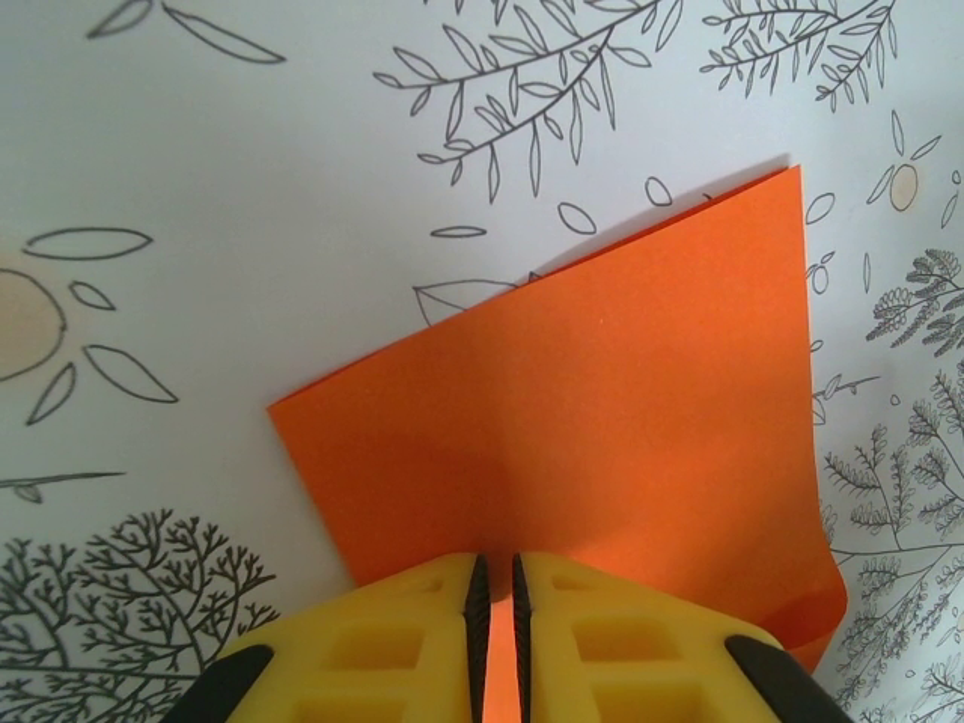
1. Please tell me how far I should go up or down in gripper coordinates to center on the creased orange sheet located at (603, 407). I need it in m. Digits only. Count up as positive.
0.023
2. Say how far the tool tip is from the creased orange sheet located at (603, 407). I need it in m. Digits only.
0.032
